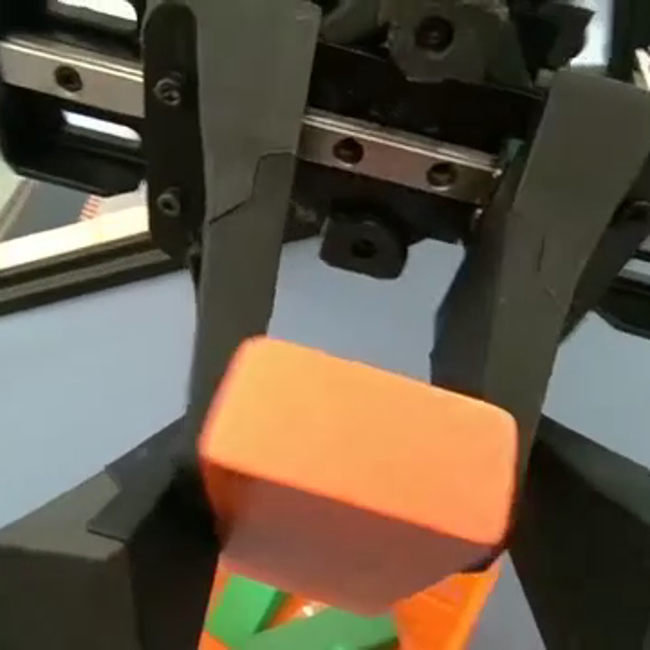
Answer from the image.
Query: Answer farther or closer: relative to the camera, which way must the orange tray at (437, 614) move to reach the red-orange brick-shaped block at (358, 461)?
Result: Closer.
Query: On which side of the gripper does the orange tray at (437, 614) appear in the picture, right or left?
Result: Right.
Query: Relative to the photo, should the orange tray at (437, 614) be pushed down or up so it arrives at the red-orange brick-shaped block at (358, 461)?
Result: Up.
